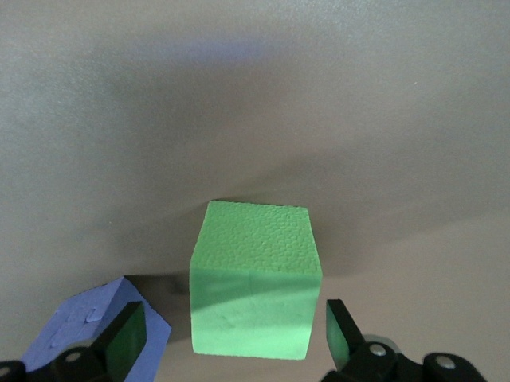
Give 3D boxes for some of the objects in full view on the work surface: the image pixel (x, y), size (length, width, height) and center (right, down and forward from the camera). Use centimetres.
green foam block: [256, 274]; [5.8, 5.8, 6.1]; [-0.1, 4.5, 17.3] cm

